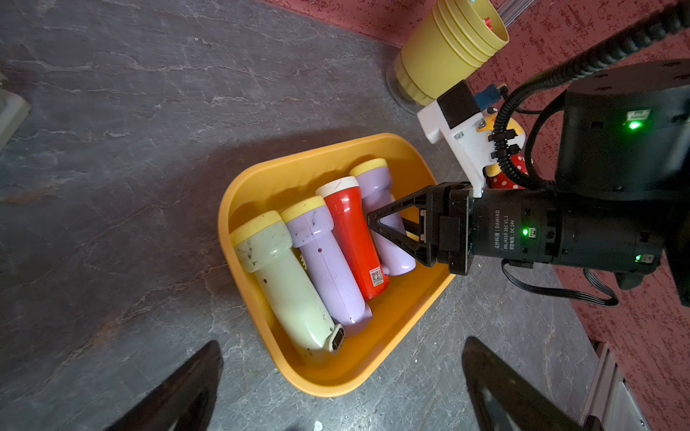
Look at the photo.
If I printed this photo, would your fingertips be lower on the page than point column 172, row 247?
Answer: Yes.
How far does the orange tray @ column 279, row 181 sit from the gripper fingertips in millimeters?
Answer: Roughly 152 mm.
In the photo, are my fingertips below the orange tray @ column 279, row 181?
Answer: Yes.
